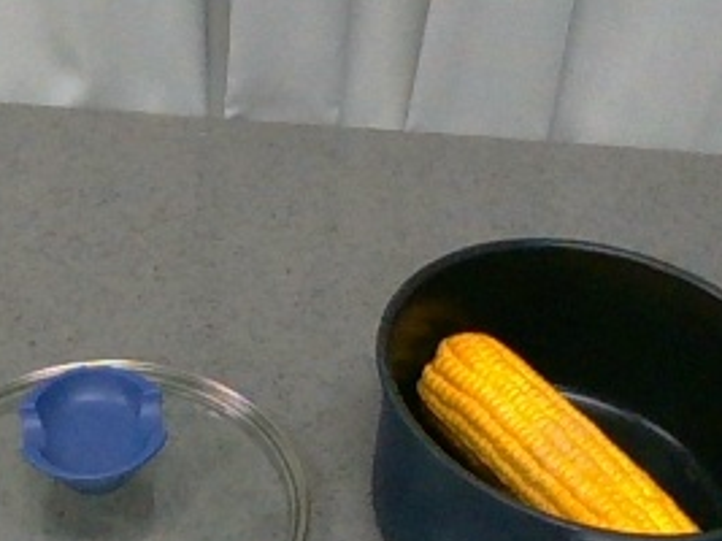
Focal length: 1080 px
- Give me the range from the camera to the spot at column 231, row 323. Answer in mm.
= 552
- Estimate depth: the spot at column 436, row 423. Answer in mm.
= 459
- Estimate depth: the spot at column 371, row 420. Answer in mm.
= 505
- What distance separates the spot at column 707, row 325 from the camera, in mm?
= 462
